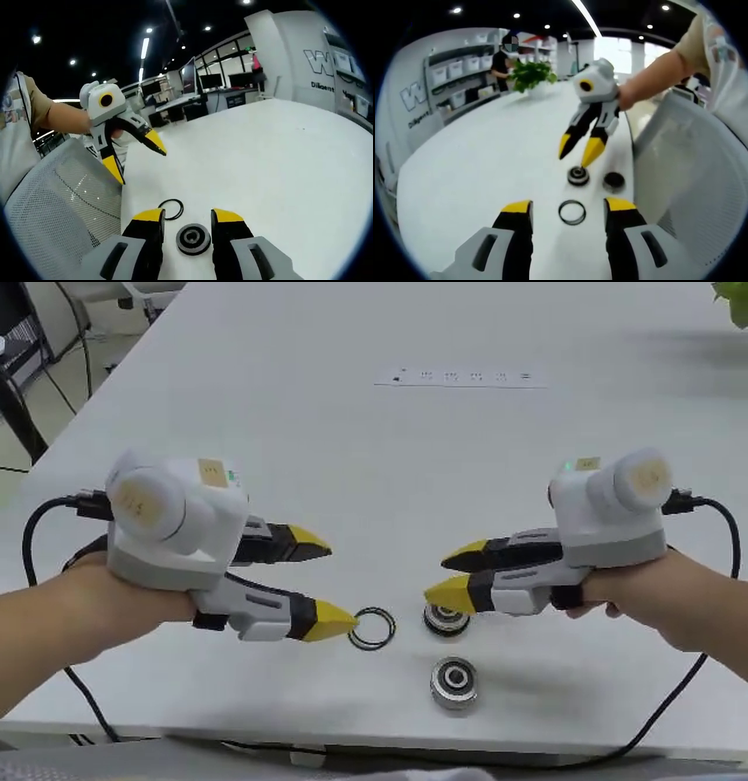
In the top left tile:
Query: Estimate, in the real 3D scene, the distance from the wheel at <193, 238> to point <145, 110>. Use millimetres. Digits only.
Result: 3418
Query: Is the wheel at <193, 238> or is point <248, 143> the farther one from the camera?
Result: point <248, 143>
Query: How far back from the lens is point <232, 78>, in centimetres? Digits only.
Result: 247.7
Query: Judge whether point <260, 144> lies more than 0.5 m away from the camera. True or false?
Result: false
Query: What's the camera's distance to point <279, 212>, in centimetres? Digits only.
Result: 12.4
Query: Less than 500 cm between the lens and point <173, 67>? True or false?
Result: true
